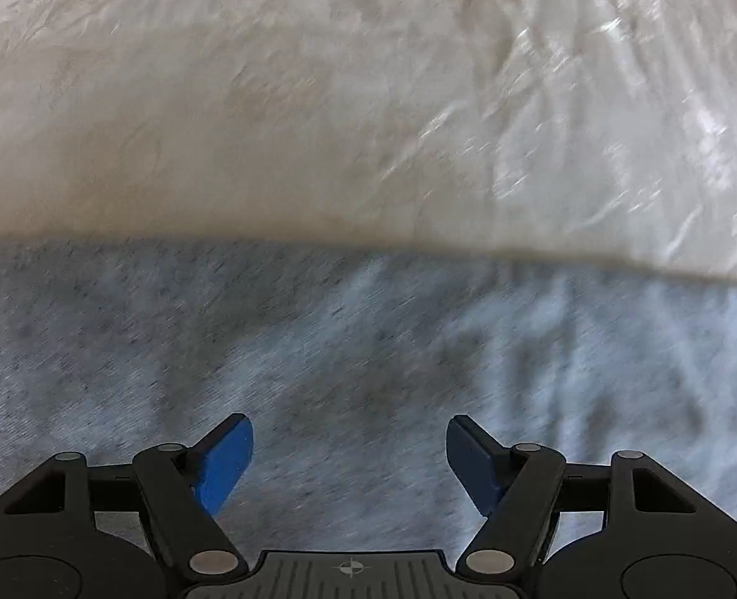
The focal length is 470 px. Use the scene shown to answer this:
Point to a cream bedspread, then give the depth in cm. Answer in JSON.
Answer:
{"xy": [292, 87], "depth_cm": 21.2}

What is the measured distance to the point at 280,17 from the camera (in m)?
0.225

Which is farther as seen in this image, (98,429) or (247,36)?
(247,36)

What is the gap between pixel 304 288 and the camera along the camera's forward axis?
0.612 feet

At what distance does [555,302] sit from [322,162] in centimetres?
12.2

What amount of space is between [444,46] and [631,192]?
0.432 ft

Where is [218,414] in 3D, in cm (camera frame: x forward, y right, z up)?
(16.9, -5.8, -4.4)

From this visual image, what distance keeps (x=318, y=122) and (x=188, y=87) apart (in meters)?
0.070

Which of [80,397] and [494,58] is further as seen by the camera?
[494,58]

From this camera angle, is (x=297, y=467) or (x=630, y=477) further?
(x=297, y=467)

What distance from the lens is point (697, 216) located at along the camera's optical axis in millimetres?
230

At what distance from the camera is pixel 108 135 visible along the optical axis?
7.55 inches

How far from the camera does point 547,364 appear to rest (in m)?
0.192

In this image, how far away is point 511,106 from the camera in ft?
0.746

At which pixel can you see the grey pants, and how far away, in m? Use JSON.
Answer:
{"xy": [330, 338], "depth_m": 0.183}

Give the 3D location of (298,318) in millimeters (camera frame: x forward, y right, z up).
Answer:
(183, -28, -7)

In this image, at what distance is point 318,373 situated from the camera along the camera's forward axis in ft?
0.585

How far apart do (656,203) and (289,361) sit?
8.54 inches

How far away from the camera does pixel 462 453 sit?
0.120m
